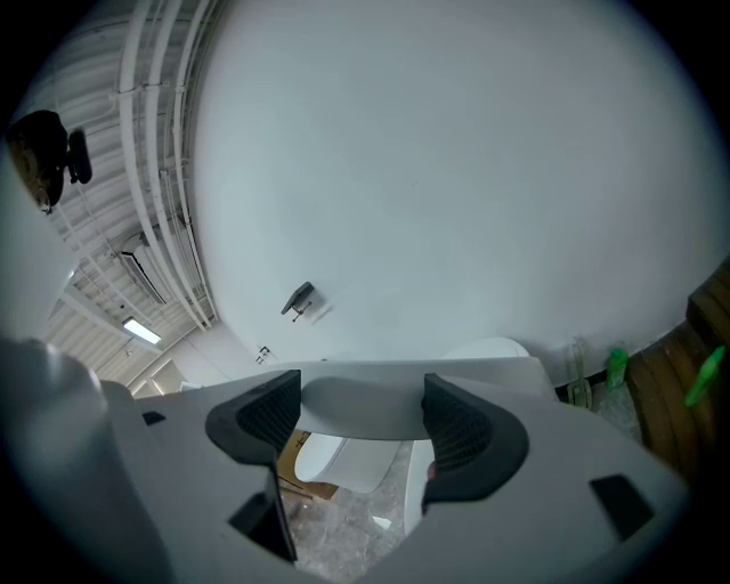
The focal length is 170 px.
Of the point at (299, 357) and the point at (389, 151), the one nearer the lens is the point at (389, 151).
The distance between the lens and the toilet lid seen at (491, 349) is 43.2 cm.
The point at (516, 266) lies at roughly 35.2 cm from the camera.
